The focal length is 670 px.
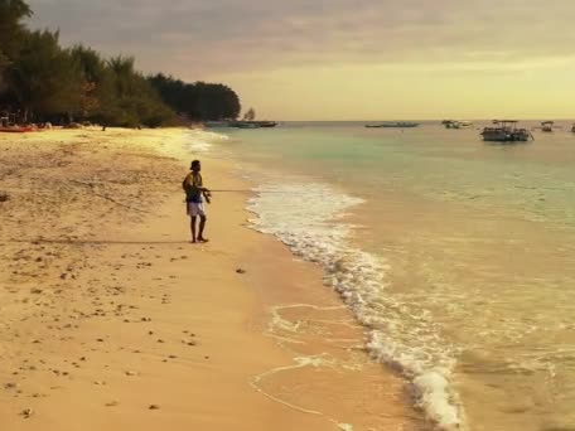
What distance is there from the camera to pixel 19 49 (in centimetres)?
6240

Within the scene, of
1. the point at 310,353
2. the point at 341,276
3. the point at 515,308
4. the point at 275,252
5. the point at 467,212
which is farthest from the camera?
the point at 467,212

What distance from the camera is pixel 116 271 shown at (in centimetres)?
974

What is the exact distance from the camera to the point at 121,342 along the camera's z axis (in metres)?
6.70

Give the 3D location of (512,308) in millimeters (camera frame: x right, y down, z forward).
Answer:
(3114, 1283, 9146)

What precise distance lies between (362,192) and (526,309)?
17073 millimetres

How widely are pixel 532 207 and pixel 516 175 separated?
54.1ft

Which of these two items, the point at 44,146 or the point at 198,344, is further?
the point at 44,146

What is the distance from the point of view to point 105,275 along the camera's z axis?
941 cm

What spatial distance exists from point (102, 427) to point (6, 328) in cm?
237

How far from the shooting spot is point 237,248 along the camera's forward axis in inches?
510

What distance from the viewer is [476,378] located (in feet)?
21.6

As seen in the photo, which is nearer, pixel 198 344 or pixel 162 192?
pixel 198 344

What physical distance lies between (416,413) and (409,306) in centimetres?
356

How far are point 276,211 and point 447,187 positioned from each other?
41.9ft

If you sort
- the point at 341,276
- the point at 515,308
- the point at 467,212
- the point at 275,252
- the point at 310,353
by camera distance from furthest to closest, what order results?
the point at 467,212, the point at 275,252, the point at 341,276, the point at 515,308, the point at 310,353

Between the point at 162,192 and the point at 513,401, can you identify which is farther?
the point at 162,192

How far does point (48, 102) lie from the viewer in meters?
67.8

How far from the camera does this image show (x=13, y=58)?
6214 centimetres

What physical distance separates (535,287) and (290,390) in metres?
5.79

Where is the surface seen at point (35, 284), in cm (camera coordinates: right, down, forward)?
(-312, 85, 851)

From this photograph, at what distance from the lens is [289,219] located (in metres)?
17.4

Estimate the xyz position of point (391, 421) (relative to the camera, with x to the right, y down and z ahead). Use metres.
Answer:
(0.86, 1.71, 5.52)
